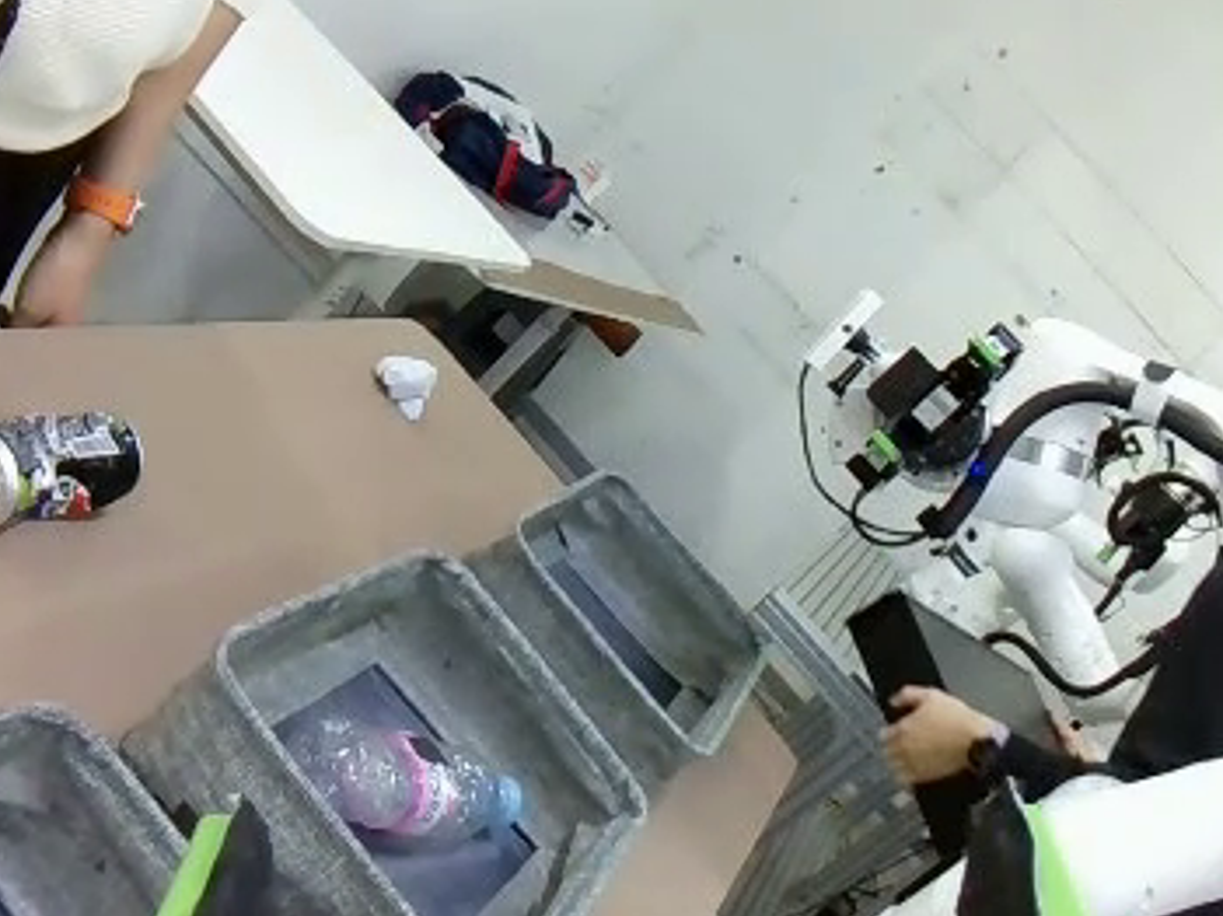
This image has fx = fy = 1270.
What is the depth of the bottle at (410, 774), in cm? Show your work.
Physical size ≈ 5.9 cm
Endpoints: (394, 838), (420, 736)
Size in pixels = √((420 - 394)² + (838 - 736)²) = 105 px
Distance = focal length × physical size / size in pixels = 1270 × 5.9 / 105 = 71.4 cm
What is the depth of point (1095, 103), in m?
3.370
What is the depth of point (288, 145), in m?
1.422
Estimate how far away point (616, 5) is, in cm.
334.0
